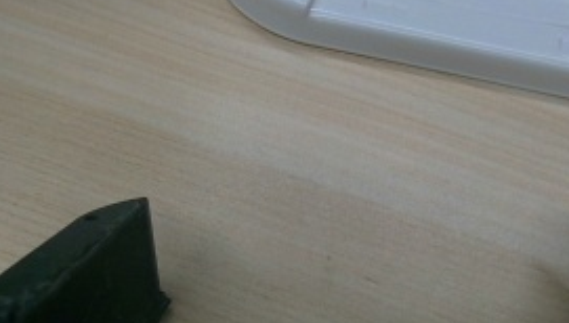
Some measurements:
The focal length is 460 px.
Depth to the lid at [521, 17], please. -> Approx. 122 mm
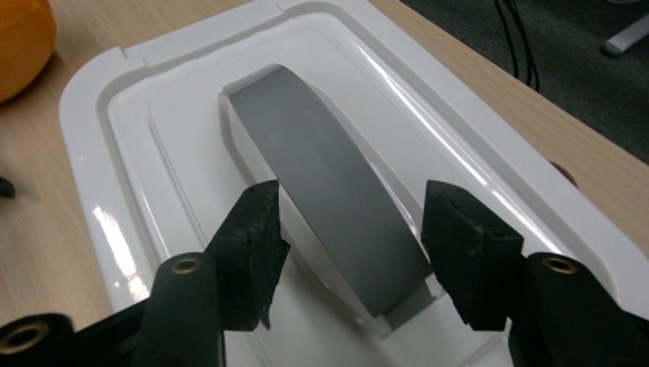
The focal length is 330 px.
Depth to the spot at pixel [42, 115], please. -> Approx. 314 mm
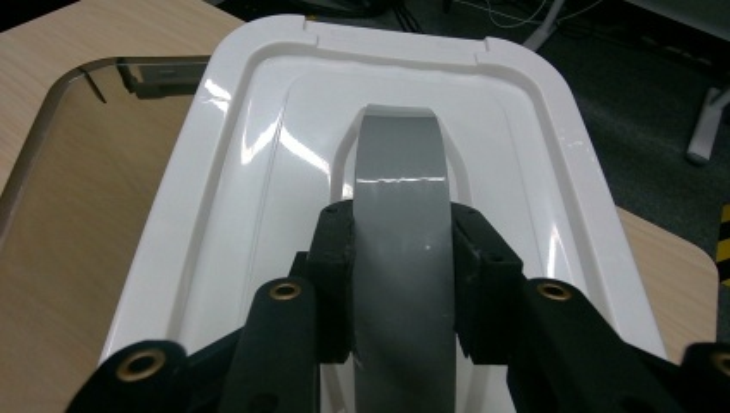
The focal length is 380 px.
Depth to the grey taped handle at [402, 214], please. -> Approx. 93 mm
